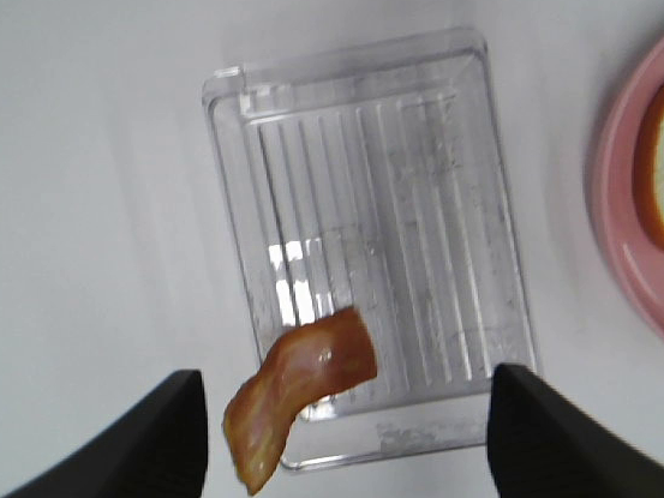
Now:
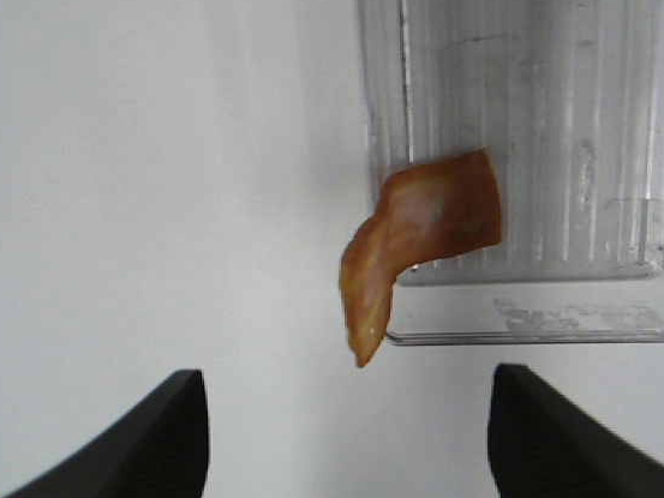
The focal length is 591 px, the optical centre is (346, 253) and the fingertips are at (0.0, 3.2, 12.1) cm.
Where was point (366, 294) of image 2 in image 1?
[252, 436]
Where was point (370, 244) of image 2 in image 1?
[254, 396]
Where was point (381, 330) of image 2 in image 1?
[271, 463]
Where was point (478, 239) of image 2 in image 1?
[359, 375]
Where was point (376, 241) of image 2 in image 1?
[261, 392]
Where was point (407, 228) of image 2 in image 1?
[301, 374]
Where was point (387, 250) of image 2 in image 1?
[279, 396]
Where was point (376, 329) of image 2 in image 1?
[265, 463]
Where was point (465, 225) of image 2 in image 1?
[347, 365]
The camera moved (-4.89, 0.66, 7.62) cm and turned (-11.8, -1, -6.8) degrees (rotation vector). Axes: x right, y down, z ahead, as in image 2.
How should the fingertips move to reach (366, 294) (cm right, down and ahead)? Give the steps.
Match in image 1: (252, 436)
Lens distortion: small
Corrected for the turn = (252, 436) rotated by (11.8, 1, 6.8) degrees = (253, 298)
Disparity in x = 253 − 366 = -113 px
Pixels from centre = 253 − 346 = -93 px
Depth = (focal length × move right − pixels from centre × move ahead) ÷ disparity = (591 × (-4.89) − (-93) × 7.62) ÷ (-113) = (-2889.99 − (-708.66)) ÷ (-113) = -2181.33 ÷ (-113) = 19.3 cm
Right of the camera = (x − centre x) × depth ÷ focal length = (366 − 346) × 19.3 ÷ 591 = 0.7 cm
Down from the camera = (y − centre y) × depth ÷ focal length = (294 − 253) × 19.3 ÷ 591 = 1.3 cm
Offset = (right, down, depth) − fingertips = (0.7, 1.3, 19.3) − (0.0, 3.2, 12.1) = (0.7, -1.9, 7.2) cm
If I closed now, would that point be between the fingertips? no
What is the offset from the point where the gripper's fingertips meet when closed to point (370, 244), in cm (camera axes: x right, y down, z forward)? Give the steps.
Match in image 1: (254, 396)
Lens distortion: small
Corrected for the turn = (254, 396) rotated by (11.8, 1, 6.8) degrees = (258, 261)
Disparity in x = 258 − 370 = -112 px
Pixels from centre = 258 − 346 = -88 px
Depth = (focal length × move right − pixels from centre × move ahead) ÷ disparity = (591 × (-4.89) − (-88) × 7.62) ÷ (-112) = (-2889.99 − (-670.56)) ÷ (-112) = -2219.43 ÷ (-112) = 19.8 cm
Right of the camera = (x − centre x) × depth ÷ focal length = (370 − 346) × 19.8 ÷ 591 = 0.8 cm
Down from the camera = (y − centre y) × depth ÷ focal length = (244 − 253) × 19.8 ÷ 591 = -0.3 cm
Offset = (right, down, depth) − fingertips = (0.8, -0.3, 19.8) − (0.0, 3.2, 12.1) = (0.8, -3.5, 7.7) cm
If I closed now, would that point be between the fingertips? no
